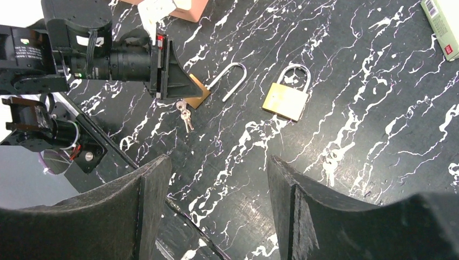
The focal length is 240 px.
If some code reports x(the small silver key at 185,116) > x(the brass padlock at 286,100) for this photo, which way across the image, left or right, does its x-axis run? Left.
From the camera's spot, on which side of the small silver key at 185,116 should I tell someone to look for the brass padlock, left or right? Right.
